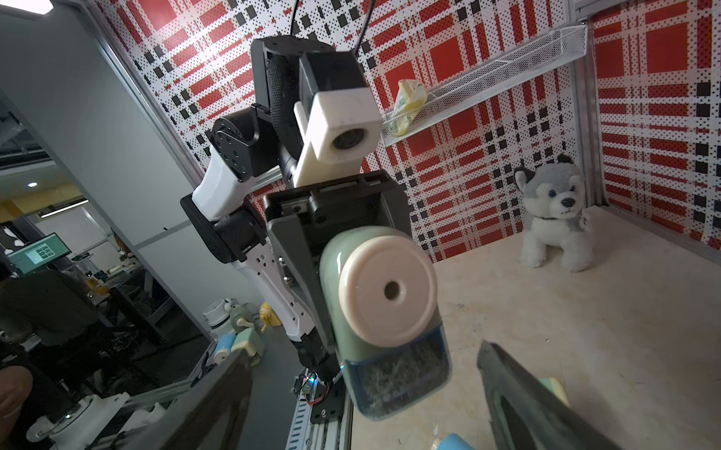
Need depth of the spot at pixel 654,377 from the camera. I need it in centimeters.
approximately 36.2 cm
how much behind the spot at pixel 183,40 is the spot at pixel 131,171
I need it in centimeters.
approximately 16.5 cm
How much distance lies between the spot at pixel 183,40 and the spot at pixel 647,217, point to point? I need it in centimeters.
approximately 118.1 cm
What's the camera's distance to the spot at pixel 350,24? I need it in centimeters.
approximately 59.5 cm
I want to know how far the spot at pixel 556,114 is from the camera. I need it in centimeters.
approximately 65.5 cm
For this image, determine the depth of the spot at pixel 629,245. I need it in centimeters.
approximately 54.7 cm
